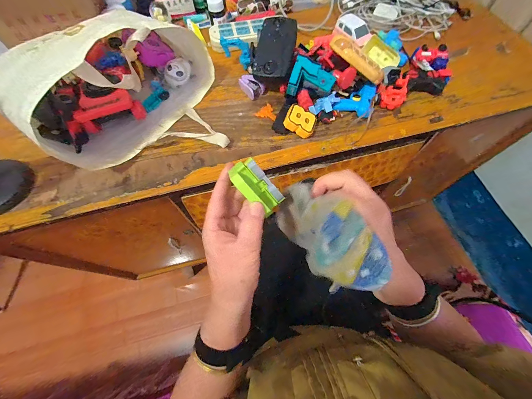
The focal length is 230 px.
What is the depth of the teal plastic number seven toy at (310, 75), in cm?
48.0
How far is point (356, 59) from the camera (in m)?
0.452
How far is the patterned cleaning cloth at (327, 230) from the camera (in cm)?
22.9
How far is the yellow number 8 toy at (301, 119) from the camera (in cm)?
47.4
